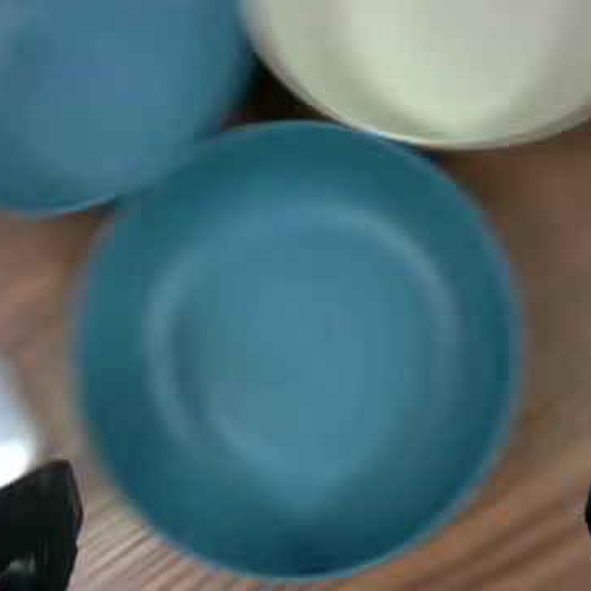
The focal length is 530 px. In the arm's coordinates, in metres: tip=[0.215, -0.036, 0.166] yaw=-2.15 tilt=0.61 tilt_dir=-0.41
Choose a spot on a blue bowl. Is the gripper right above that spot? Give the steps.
Blue bowl: at (297, 363)
Going straight down, the gripper lands at: (388, 424)
Gap right in the image: about -0.047 m
Gap up in the image: about 0.030 m
Image right, in the arm's axes = (cos(yaw), sin(yaw)) = (cos(-2.15), sin(-2.15)) = (-0.547, -0.837)
Image up, in the arm's axes = (-sin(yaw), cos(yaw)) = (0.837, -0.547)
Move = gap right * image right + gap up * image up = -0.047 * (-0.547, -0.837) + 0.030 * (0.837, -0.547) = (0.051, 0.023) m
New position = tip + move = (0.215, -0.036) + (0.051, 0.023) = (0.266, -0.013) m
Distance to move = sqrt(0.051^2 + 0.023^2) = 0.056 m
Lined up (within 0.02 m)? 0.056 >= 0.02, so no
